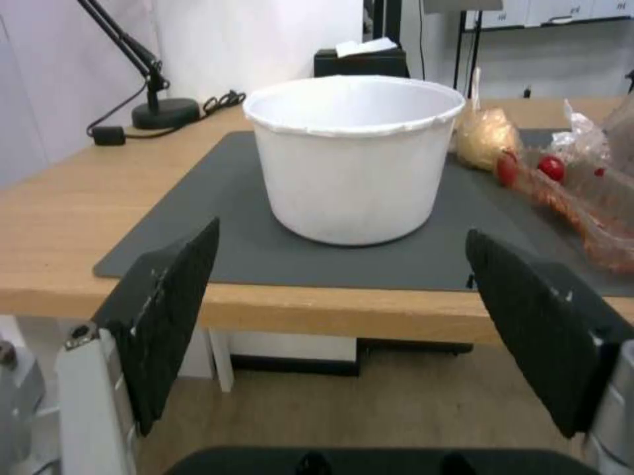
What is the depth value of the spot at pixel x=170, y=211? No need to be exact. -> About 40 centimetres
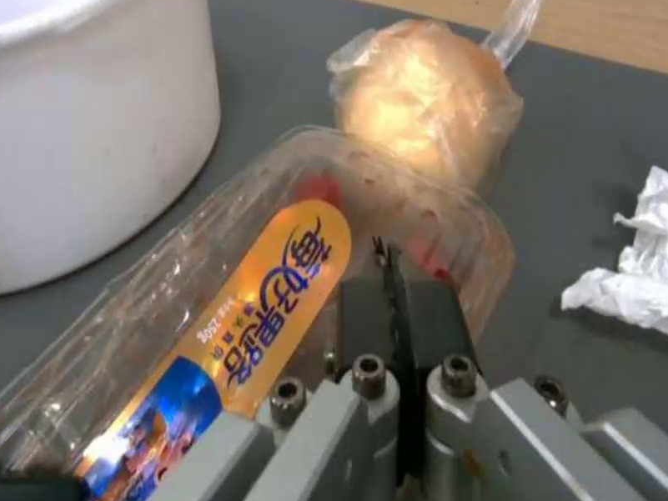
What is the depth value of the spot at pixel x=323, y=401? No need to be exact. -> About 8 centimetres
